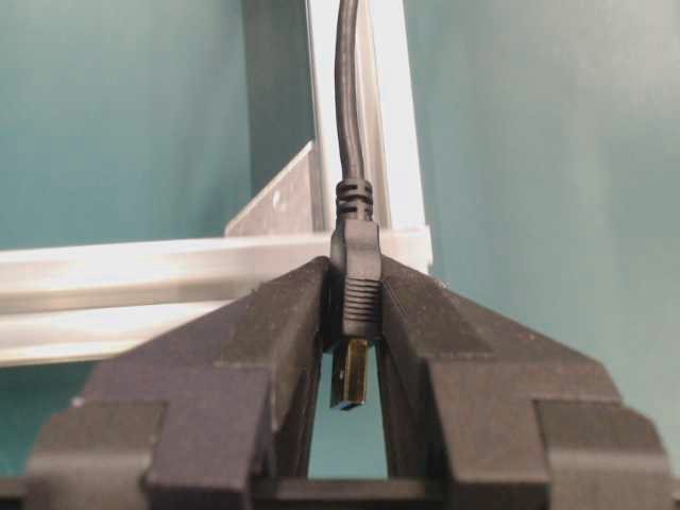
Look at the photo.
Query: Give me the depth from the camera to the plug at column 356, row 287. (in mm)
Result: 138
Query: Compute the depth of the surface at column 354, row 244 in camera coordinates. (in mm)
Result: 145
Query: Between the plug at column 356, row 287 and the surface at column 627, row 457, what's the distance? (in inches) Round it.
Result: 3
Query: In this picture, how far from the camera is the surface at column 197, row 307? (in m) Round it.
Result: 0.19
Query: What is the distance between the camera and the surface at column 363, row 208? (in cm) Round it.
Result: 16
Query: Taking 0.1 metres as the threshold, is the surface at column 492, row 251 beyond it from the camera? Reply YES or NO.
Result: YES
